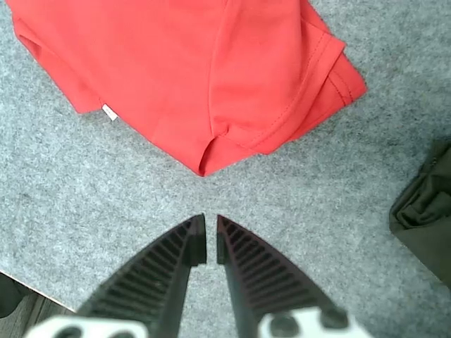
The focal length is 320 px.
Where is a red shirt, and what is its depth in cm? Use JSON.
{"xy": [196, 63], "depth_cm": 20.3}
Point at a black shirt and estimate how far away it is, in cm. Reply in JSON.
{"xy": [425, 211], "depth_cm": 23.1}
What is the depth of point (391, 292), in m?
0.243
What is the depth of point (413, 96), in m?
0.227
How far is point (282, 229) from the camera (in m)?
0.249
